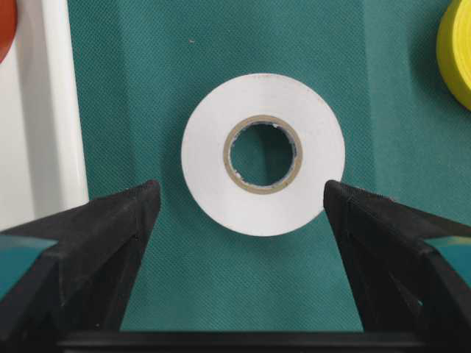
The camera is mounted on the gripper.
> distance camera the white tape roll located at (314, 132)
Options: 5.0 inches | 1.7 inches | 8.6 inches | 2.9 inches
8.6 inches
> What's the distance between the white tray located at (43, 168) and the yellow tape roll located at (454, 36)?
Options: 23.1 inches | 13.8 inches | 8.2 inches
8.2 inches
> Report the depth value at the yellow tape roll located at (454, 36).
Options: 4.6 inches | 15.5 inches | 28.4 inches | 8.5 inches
8.5 inches
